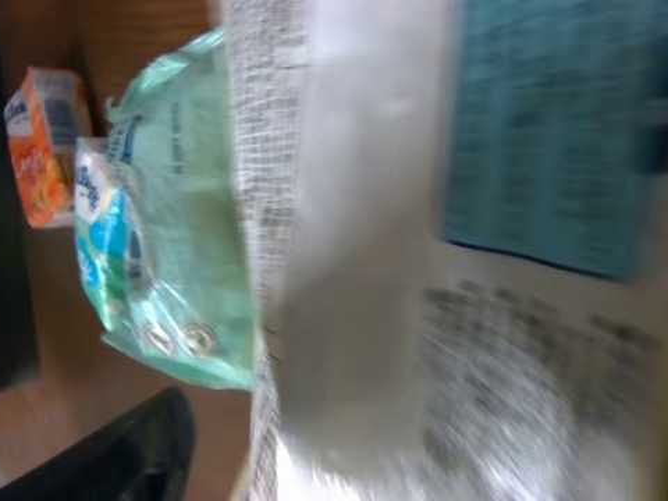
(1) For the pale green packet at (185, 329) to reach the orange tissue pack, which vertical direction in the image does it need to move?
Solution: Up
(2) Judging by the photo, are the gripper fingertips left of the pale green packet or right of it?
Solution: Right
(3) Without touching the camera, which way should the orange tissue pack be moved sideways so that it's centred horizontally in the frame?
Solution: Right
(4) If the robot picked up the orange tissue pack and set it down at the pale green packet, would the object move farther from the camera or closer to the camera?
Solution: Closer
